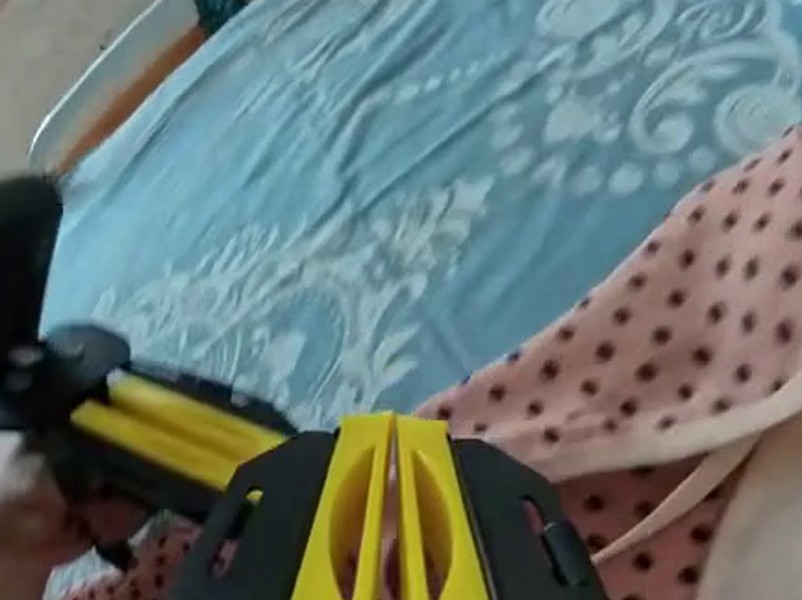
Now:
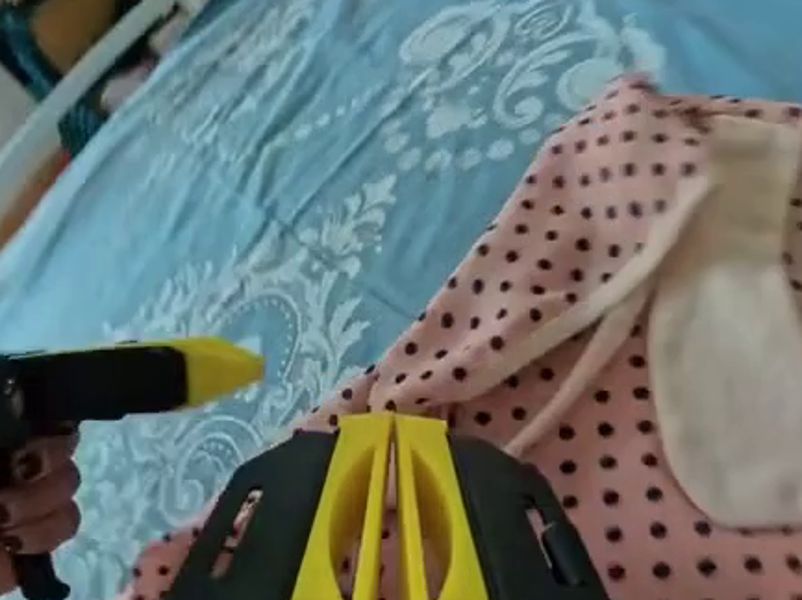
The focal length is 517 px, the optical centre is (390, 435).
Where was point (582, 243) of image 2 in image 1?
[699, 355]
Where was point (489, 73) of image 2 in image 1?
[637, 70]
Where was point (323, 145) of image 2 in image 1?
[425, 115]
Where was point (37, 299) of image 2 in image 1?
[117, 210]
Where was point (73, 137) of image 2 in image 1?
[209, 19]
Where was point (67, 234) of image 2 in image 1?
[155, 148]
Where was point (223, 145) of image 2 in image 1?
[322, 86]
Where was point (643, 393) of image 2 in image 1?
[690, 578]
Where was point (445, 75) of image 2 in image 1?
[583, 59]
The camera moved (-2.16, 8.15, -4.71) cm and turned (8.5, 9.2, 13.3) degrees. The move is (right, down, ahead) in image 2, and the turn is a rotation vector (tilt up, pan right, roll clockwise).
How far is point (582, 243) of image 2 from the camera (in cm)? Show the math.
In image 1: (699, 355)
Lens distortion: too large to triangulate
Depth ≈ 27.6 cm
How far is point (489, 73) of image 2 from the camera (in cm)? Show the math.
In image 1: (637, 70)
Lens distortion: too large to triangulate
Depth ≈ 37.7 cm
